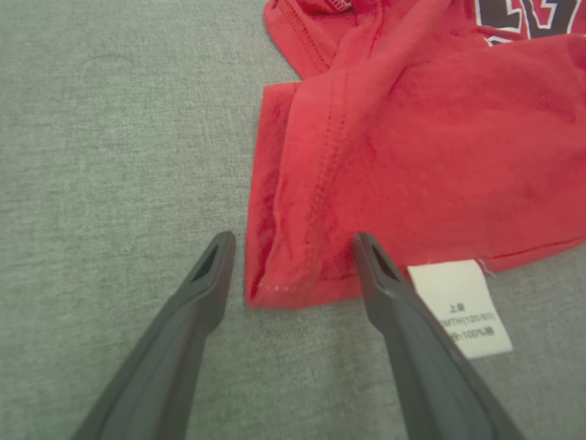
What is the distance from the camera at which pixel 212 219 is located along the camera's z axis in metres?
0.105

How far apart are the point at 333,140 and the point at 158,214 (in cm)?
6.6

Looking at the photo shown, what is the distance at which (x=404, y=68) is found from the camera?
14.5 centimetres

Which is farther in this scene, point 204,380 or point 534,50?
point 534,50

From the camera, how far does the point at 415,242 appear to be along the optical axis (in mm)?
114

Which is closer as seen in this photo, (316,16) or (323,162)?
(323,162)

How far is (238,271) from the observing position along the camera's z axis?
3.92 inches

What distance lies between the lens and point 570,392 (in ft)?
0.357

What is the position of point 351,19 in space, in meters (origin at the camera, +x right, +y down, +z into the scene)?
(0.036, -0.124, 0.185)

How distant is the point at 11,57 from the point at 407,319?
0.630 ft

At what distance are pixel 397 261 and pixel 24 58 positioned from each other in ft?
0.605

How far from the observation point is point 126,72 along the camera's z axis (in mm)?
131

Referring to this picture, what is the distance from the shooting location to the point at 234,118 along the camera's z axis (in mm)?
128

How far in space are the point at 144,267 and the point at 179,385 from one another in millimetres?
45

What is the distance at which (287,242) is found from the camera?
0.090 metres

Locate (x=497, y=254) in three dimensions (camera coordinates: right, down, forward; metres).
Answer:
(0.085, 0.014, 0.122)

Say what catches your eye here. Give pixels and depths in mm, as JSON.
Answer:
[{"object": "label", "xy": [460, 305], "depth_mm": 98}]

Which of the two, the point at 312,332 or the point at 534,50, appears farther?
the point at 534,50
